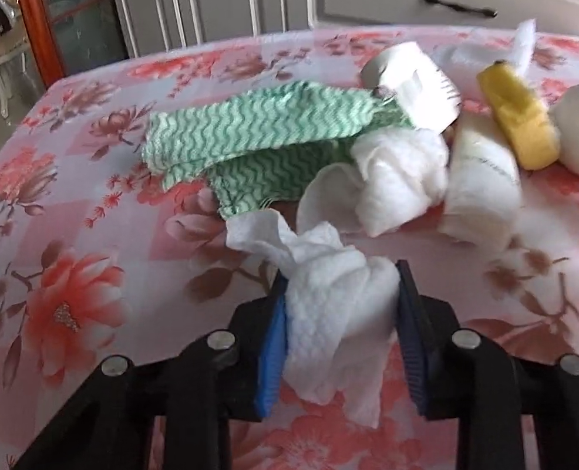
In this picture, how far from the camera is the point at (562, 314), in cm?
Maybe 13.2 centimetres.
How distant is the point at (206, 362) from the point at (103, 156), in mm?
I get 233 millimetres.
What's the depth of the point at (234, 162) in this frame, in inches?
Depth: 8.4 inches.
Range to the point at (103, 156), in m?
It's roughly 0.252 metres from the lens.
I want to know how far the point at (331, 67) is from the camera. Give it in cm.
Close to 30.2 centimetres.
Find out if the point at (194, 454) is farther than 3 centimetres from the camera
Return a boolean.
True
